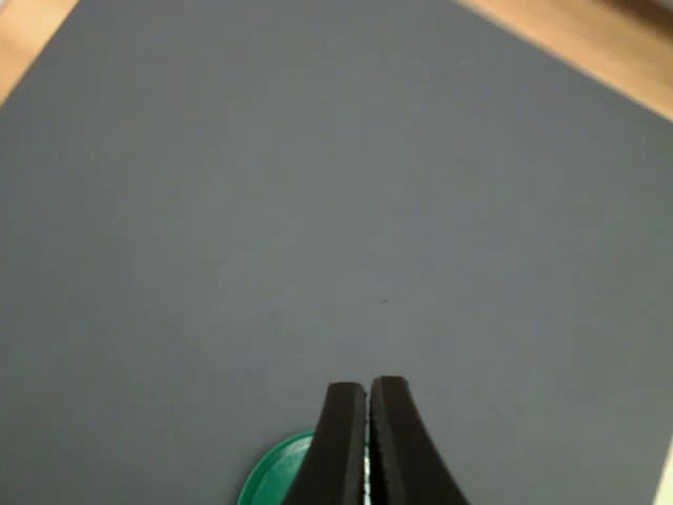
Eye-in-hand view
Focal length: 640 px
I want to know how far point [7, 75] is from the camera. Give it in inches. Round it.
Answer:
13
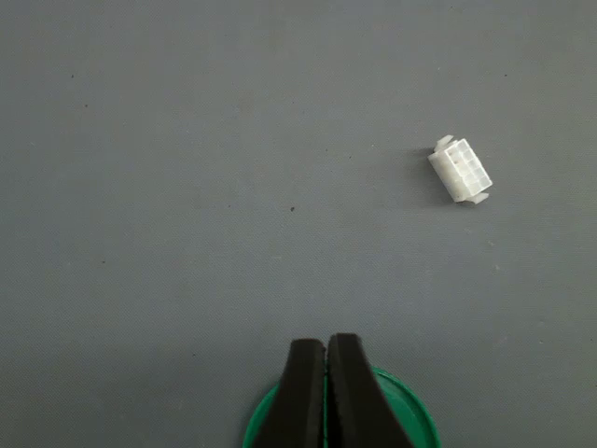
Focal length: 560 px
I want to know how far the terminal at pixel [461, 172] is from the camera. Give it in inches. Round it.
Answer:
9
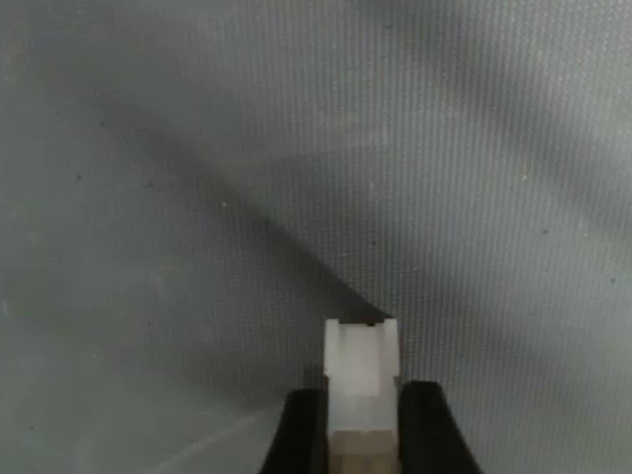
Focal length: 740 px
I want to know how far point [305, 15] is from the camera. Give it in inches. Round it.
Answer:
4
